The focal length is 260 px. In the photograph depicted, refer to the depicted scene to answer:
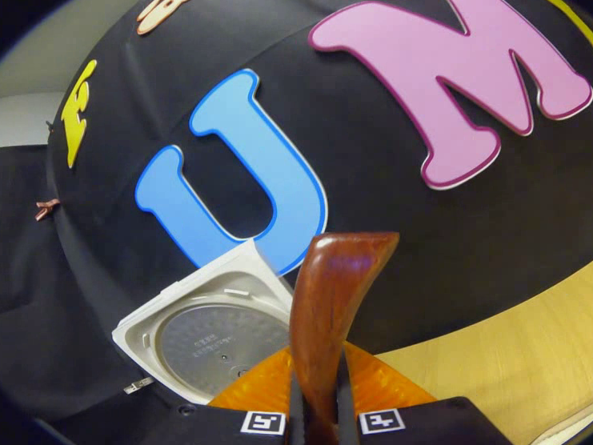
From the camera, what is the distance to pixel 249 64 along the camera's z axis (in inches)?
10.76

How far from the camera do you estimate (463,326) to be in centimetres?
35.6

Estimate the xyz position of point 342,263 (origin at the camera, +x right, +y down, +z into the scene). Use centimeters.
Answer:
(1.5, 1.5, 8.0)

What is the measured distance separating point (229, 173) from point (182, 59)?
235mm

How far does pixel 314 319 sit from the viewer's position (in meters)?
0.082

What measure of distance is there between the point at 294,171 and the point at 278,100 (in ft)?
0.341

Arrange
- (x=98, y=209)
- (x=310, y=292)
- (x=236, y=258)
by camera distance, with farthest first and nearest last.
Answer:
1. (x=98, y=209)
2. (x=236, y=258)
3. (x=310, y=292)

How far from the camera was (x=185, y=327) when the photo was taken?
214mm

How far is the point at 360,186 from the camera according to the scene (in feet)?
0.971

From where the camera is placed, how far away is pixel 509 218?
265 mm

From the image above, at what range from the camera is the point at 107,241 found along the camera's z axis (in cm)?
45.5

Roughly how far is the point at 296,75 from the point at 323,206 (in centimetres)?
19.0

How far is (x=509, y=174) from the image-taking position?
0.796ft

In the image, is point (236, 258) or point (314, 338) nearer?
point (314, 338)

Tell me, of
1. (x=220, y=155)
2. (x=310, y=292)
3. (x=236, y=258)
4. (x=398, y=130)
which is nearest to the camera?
(x=310, y=292)

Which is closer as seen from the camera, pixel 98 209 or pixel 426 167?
pixel 426 167

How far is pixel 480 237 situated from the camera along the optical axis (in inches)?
11.27

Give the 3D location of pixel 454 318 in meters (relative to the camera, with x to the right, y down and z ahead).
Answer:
(0.269, 0.185, 0.350)

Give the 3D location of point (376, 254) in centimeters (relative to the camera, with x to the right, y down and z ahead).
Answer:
(2.6, 1.2, 8.1)

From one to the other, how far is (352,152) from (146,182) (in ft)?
1.056

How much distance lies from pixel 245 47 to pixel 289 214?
27.2cm

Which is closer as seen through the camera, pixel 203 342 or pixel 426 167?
pixel 203 342

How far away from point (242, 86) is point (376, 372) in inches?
13.63
